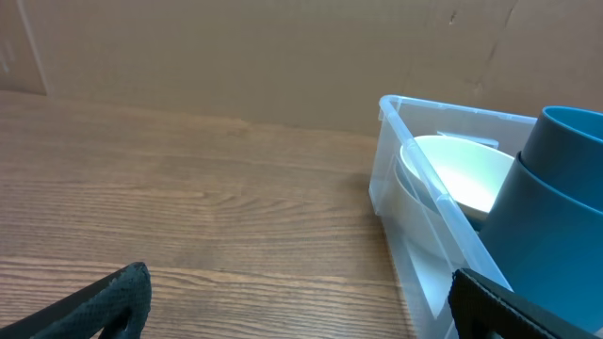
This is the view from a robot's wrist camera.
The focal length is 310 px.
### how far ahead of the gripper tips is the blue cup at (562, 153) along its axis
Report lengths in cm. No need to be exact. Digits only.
7

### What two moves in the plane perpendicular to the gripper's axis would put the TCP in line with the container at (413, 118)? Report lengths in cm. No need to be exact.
right: 15 and down: 5

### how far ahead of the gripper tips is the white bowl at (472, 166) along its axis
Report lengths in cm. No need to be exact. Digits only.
30

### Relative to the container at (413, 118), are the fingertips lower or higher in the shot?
lower

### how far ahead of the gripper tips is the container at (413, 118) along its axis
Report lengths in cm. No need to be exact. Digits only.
33

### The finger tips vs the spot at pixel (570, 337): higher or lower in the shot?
higher

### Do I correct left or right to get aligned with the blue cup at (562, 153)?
right

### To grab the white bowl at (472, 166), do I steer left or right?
right

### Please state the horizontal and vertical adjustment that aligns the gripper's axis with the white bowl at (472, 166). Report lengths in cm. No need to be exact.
right: 23 and down: 10

